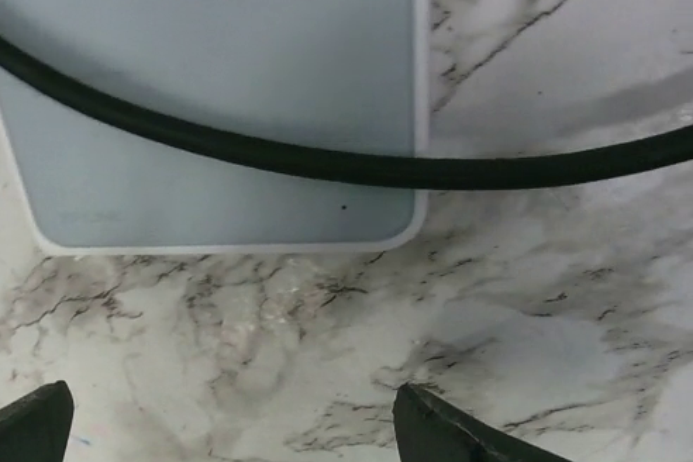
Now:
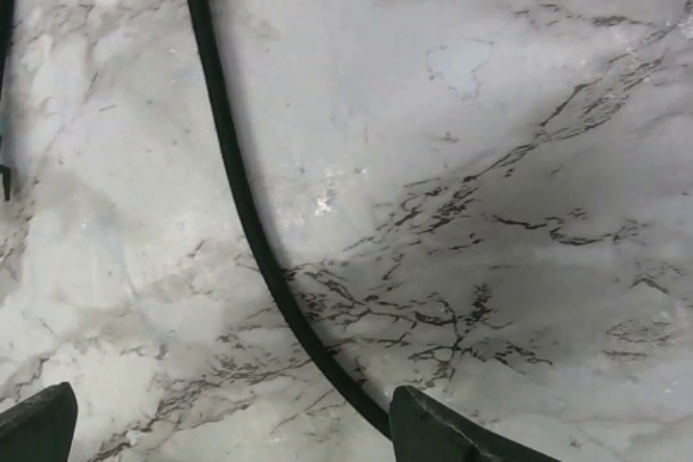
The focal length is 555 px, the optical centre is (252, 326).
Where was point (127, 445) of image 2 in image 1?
out of view
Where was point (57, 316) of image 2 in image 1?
out of view
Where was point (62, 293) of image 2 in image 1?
out of view
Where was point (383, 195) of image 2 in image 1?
out of view
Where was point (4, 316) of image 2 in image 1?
out of view
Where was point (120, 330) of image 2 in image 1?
out of view
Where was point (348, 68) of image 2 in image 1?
out of view
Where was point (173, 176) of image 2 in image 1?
out of view
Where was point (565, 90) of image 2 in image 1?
out of view
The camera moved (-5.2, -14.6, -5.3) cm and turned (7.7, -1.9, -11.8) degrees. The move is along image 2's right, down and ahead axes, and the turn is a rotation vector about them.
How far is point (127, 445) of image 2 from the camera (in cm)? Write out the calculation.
In image 1: out of view, so can't triangulate
Estimated depth ≈ 23.3 cm
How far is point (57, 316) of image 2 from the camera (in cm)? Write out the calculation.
In image 1: out of view, so can't triangulate
Estimated depth ≈ 22.8 cm
